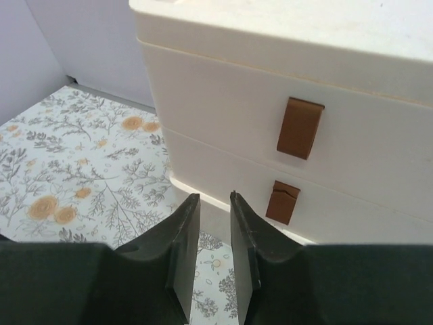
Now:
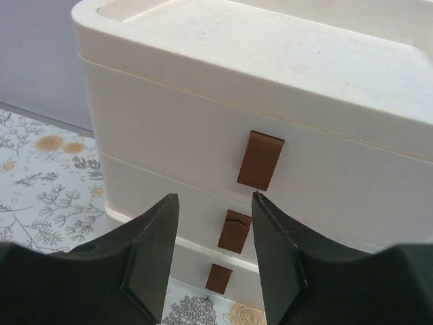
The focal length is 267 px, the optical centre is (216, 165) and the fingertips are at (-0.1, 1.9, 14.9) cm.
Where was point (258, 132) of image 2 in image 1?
[296, 99]
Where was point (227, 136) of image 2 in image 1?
[266, 105]
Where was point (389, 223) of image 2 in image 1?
out of view
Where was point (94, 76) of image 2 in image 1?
[150, 57]
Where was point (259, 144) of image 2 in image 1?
[297, 111]
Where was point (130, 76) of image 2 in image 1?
[178, 53]
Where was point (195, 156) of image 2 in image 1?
[239, 127]
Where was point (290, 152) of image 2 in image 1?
[331, 118]
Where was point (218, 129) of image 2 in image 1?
[257, 98]
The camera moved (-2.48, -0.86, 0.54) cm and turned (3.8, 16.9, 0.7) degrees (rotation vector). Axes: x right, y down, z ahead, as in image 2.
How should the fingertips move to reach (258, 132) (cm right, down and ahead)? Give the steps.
Same point in image 1: (296, 99)
Lens distortion: small
Corrected for the turn = (296, 99) rotated by (-3.8, -16.9, -0.7) degrees = (214, 119)
Parallax in x = 214 − 258 = -44 px
Pixels from centre = 214 − 216 = -2 px
Depth = (focal length × move right − pixels from centre × move ahead) / parallax = (267 × (-2.48) − (-2) × 0.54) / (-44) = (-662.16 − (-1.08)) / (-44) = -661.08 / (-44) = 15.0 cm
Right of the camera = (x − centre x) × depth / focal length = (258 − 216) × 15.0 / 267 = 2.4 cm
Down from the camera = (y − centre y) × depth / focal length = (132 − 165) × 15.0 / 267 = -1.9 cm
Offset = (right, down, depth) − fingertips = (2.4, -1.9, 15.0) − (-0.1, 1.9, 14.9) = (2.5, -3.8, 0.1) cm
Between the fingers? no
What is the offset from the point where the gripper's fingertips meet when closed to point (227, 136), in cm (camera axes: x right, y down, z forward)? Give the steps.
Same point in image 1: (266, 105)
Lens distortion: small
Corrected for the turn = (266, 105) rotated by (-3.8, -16.9, -0.7) degrees = (186, 124)
Parallax in x = 186 − 227 = -41 px
Pixels from centre = 186 − 216 = -30 px
Depth = (focal length × move right − pixels from centre × move ahead) / parallax = (267 × (-2.48) − (-30) × 0.54) / (-41) = (-662.16 − (-16.2)) / (-41) = -645.96 / (-41) = 15.8 cm
Right of the camera = (x − centre x) × depth / focal length = (227 − 216) × 15.8 / 267 = 0.7 cm
Down from the camera = (y − centre y) × depth / focal length = (136 − 165) × 15.8 / 267 = -1.7 cm
Offset = (right, down, depth) − fingertips = (0.7, -1.7, 15.8) − (-0.1, 1.9, 14.9) = (0.8, -3.6, 0.9) cm
Between the fingers? no
